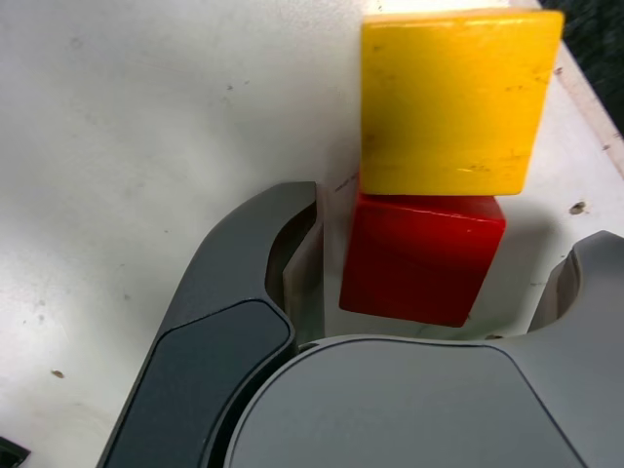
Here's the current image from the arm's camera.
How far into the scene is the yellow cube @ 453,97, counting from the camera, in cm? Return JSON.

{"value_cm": 8.5}

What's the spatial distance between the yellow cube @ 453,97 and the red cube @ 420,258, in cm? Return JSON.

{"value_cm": 4.4}

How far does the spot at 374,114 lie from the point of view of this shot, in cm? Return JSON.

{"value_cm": 9.0}

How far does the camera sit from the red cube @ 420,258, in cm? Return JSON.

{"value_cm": 10.8}

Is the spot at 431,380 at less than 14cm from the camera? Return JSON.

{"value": true}

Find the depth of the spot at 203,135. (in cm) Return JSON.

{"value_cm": 13.4}

